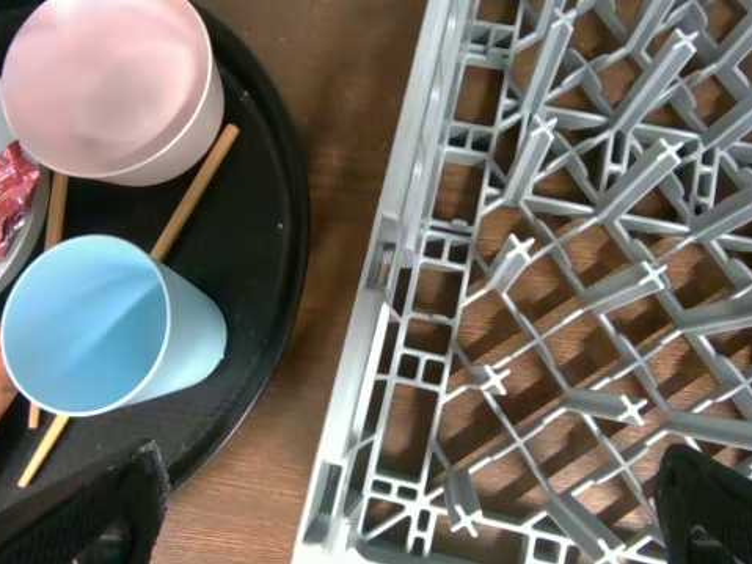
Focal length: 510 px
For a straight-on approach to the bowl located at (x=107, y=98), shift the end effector 191 millimeters left and 44 millimeters up.
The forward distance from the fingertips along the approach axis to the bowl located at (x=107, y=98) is 269 millimeters.
